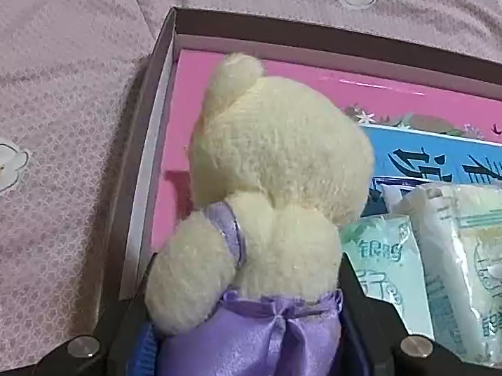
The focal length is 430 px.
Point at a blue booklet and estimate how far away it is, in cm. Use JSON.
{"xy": [402, 152], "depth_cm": 23.4}
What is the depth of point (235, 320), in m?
0.084
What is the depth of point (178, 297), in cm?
8.6
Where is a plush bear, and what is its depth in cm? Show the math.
Location: (282, 167)
Opposite edges: (159, 251), (336, 286)
Size in the image = √((336 - 159)² + (286 - 251)²) = 180 px
Physical size ≈ 4.1 cm
Distance = focal length · physical size / size in the image = 430 · 4.1 / 180 = 9.8 cm
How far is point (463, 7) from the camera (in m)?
0.342
